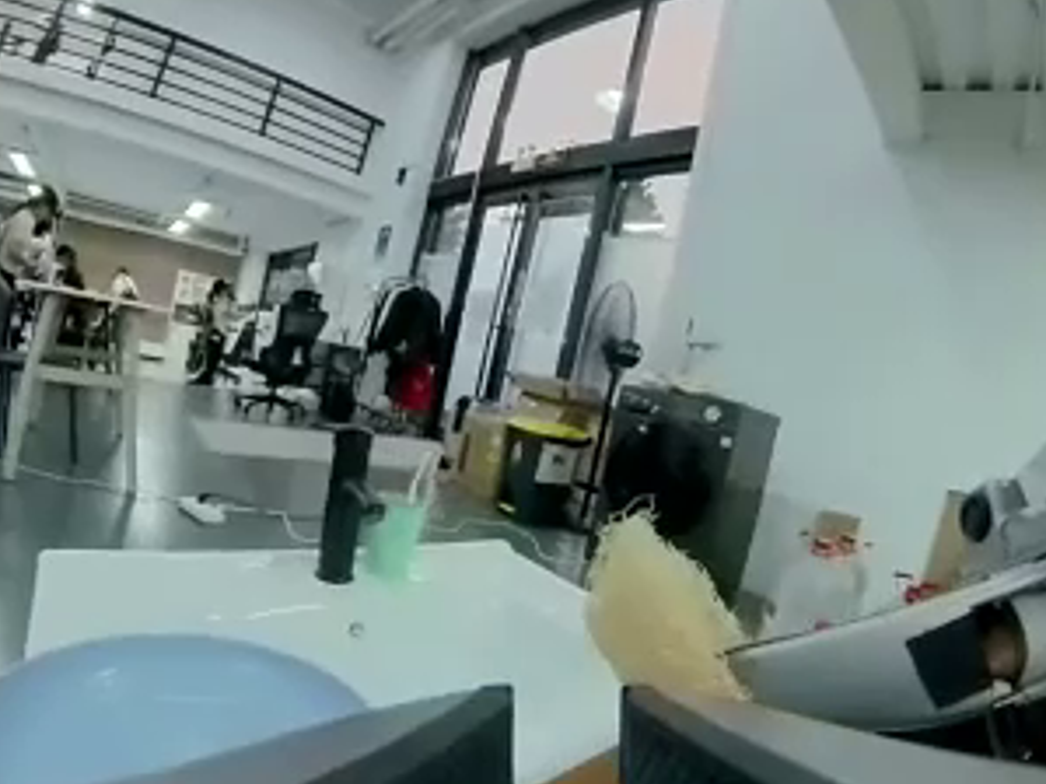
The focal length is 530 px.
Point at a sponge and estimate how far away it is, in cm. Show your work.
Location: (659, 603)
Endpoints: (603, 660), (711, 588)
Size in the image = √((711 − 603)² + (660 − 588)²) = 130 px
Actual size ≈ 3.9 cm
Distance from the camera = focal length × actual size / size in the image = 530 × 3.9 / 130 = 15.9 cm
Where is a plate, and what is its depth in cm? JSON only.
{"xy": [120, 726], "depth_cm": 24.6}
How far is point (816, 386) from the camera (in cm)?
239.7
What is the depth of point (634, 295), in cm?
347.2
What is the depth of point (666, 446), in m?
2.14
